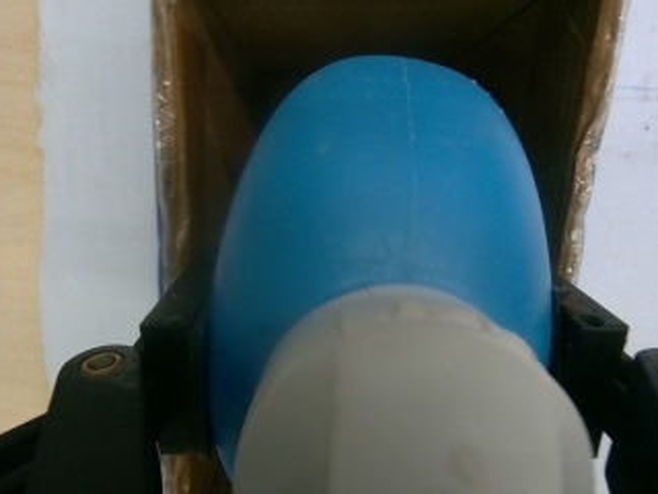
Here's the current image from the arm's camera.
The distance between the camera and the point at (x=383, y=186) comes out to 7 cm.
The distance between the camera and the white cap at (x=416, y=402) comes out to 5 cm.
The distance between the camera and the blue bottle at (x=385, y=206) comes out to 7 cm.
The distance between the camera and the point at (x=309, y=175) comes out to 7 cm.
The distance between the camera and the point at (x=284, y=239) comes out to 7 cm.
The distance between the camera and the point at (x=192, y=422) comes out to 8 cm.
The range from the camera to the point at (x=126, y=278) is 27 cm.
